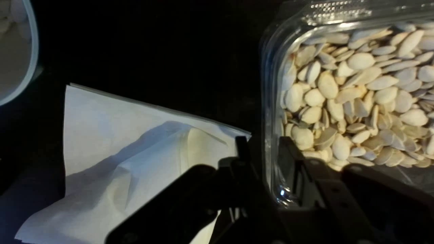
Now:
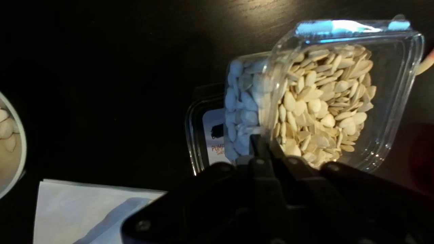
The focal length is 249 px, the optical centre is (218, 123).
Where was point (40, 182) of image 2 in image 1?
[67, 86]
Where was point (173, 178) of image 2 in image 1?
[222, 106]
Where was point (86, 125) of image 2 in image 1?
[120, 20]
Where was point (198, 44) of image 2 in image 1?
out of view
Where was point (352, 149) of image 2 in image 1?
out of view
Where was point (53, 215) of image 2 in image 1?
[83, 125]
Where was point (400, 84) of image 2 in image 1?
out of view
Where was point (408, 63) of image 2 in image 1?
out of view
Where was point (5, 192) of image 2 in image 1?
[18, 92]
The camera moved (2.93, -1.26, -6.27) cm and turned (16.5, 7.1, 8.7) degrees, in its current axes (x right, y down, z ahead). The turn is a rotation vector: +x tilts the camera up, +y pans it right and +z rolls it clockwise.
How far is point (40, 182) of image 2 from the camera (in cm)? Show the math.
Match in image 1: (67, 86)
Lens distortion: small
Corrected for the turn = (67, 86) rotated by (-16.5, -7.1, -8.7) degrees = (20, 186)
Parallax in x = 20 - 40 = -20 px
Pixels from centre = 20 - 218 = -198 px
Depth = (focal length × move right - pixels from centre × move ahead) / parallax = (249 × 2.93 - (-198) × (-6.27)) / (-20) = (729.57 - 1241.46) / (-20) = -511.89 / (-20) = 25.6 cm
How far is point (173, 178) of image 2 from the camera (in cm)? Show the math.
Match in image 1: (222, 106)
Lens distortion: small
Corrected for the turn = (222, 106) rotated by (-16.5, -7.1, -8.7) degrees = (194, 181)
Parallax in x = 194 - 173 = 21 px
Pixels from centre = 194 - 218 = -24 px
Depth = (focal length × move right - pixels from centre × move ahead) / parallax = (249 × 2.93 - (-24) × (-6.27)) / 21 = (729.57 - 150.48) / 21 = 579.09 / 21 = 27.6 cm
